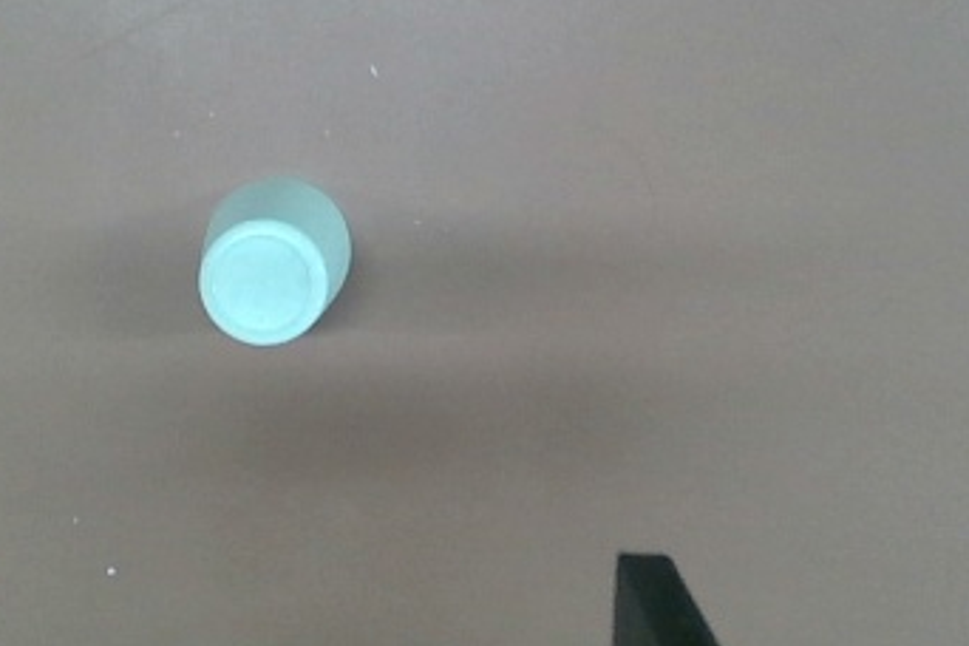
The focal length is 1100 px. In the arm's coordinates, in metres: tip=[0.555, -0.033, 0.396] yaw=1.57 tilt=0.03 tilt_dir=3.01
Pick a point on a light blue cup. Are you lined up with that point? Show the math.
Light blue cup: at (276, 239)
Spot straight below the gripper: (342, 239)
Offset right in the image ≈ -0.028 m
Offset up in the image ≈ 0.008 m
Image right, in the arm's axes = (cos(yaw), sin(yaw)) = (cos(1.57), sin(1.57)) = (0.001, 1.000)
Image up, in the arm's axes = (-sin(yaw), cos(yaw)) = (-1.000, 0.001)
Move = offset right * image right + offset up * image up = -0.028 * (0.001, 1.000) + 0.008 * (-1.000, 0.001) = (-0.008, -0.028) m
Goal = tip + move = (0.555, -0.033) + (-0.008, -0.028) = (0.547, -0.061) m
Distance to move = sqrt((-0.008)^2 + (-0.028)^2) = 0.029 m
Lined up (within 0.02 m)? 0.029 >= 0.02, so no
